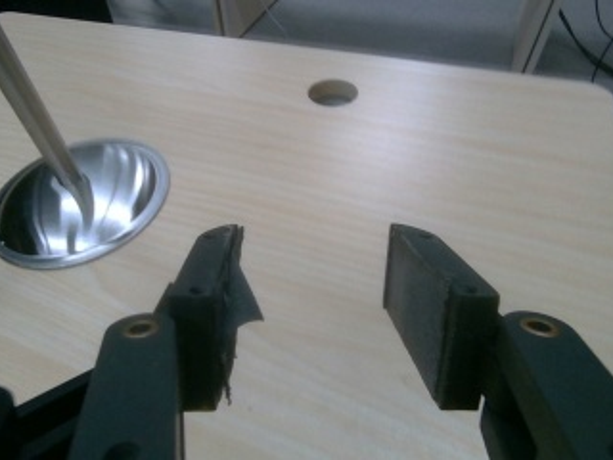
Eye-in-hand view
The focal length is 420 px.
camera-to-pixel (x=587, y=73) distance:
1.592 metres
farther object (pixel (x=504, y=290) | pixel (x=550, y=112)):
pixel (x=550, y=112)
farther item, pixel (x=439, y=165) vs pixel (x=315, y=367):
pixel (x=439, y=165)
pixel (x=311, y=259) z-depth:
0.296 metres
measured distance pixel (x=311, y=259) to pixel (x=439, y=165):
0.140 metres
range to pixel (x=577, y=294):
0.271 metres
